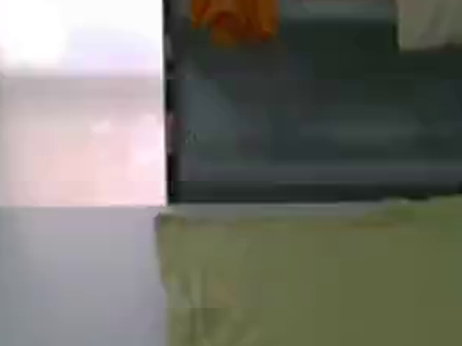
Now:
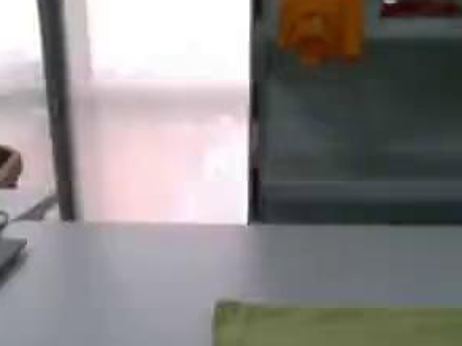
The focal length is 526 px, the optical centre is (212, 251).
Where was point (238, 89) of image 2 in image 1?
[151, 81]
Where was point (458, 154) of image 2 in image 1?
[373, 139]
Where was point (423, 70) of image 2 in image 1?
[336, 55]
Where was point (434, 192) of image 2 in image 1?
[352, 175]
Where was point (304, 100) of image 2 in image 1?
[220, 85]
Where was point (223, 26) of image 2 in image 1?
[134, 8]
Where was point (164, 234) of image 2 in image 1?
[65, 216]
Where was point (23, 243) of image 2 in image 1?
out of view
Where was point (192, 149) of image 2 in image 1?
[107, 139]
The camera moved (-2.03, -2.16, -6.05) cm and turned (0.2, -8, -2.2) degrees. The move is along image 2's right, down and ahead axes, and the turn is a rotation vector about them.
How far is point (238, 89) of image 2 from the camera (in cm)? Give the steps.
Same point in image 1: (151, 81)
Lens distortion: small
Corrected for the turn = (151, 81) rotated by (-0.2, 8, 2.2) degrees = (231, 83)
Shift in x = 231 − 238 = -7 px, too small to triangulate
Estimated depth ≈ 173.6 cm
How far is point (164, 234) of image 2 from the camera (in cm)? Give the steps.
Same point in image 1: (65, 216)
Lens distortion: small
Corrected for the turn = (65, 216) rotated by (-0.2, 8, 2.2) degrees = (143, 215)
Shift in x = 143 − 164 = -21 px
Pixels from centre = 143 − 212 = -69 px
Depth = (focal length × move right − pixels from centre × move ahead) / shift = (526 × (-2.03) − (-69) × (-6.05)) / (-21) = (-1067.78 − 417.45) / (-21) = -1485.23 / (-21) = 70.7 cm
